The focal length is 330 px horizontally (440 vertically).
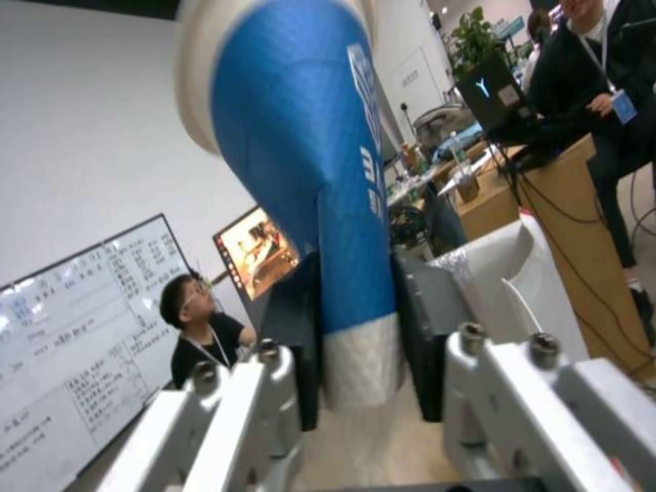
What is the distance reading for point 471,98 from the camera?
1459 millimetres

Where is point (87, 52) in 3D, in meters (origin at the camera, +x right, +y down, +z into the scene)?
(-2.055, -1.264, 2.796)

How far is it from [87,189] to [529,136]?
2852 mm

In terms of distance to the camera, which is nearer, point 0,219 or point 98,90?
point 0,219

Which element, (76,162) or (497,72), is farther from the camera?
(76,162)

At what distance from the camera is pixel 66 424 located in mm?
1903

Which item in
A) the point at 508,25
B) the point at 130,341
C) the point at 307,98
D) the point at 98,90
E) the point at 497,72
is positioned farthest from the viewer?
the point at 508,25

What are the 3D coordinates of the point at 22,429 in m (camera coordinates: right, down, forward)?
(-1.632, 0.714, 1.756)

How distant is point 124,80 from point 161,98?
13.13 inches

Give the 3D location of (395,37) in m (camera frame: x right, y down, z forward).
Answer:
(1.078, -2.557, 5.297)

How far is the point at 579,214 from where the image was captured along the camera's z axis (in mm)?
1267

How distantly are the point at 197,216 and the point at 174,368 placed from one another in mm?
1596

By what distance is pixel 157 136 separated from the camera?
3086mm

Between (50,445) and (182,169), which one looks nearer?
(50,445)

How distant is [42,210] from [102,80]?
3.516 ft

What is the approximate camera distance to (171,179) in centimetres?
305.2

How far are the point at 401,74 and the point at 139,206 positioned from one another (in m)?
4.21

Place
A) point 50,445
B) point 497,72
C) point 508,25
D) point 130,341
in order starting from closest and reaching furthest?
point 497,72, point 50,445, point 130,341, point 508,25

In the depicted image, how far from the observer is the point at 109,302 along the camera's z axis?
229.1 cm

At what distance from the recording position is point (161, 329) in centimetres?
252.2

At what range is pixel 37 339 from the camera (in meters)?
1.92

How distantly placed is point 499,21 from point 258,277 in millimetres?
5117

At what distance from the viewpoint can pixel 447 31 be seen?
209.75 inches
